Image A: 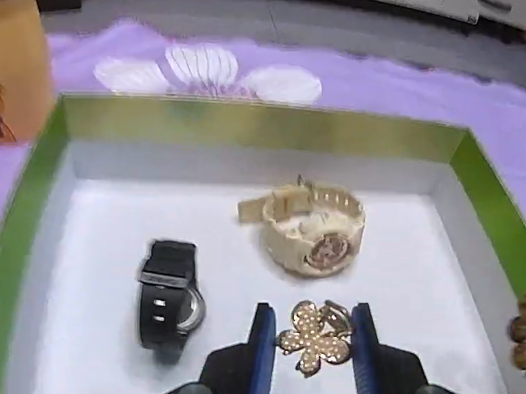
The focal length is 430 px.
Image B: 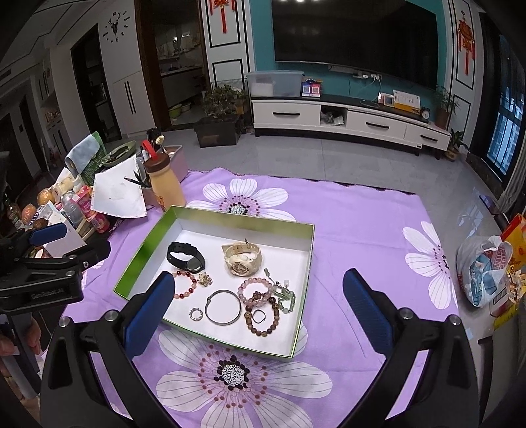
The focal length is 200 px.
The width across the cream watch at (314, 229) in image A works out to 2.7 in.
